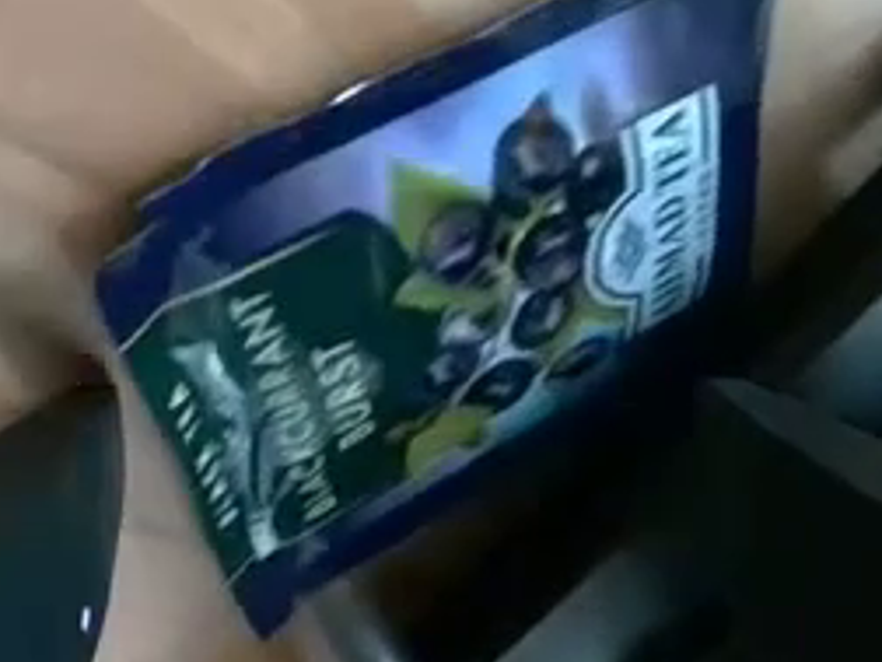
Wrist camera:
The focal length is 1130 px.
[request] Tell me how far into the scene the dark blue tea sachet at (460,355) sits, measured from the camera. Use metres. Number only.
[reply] 0.104
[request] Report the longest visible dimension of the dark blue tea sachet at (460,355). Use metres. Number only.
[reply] 0.065
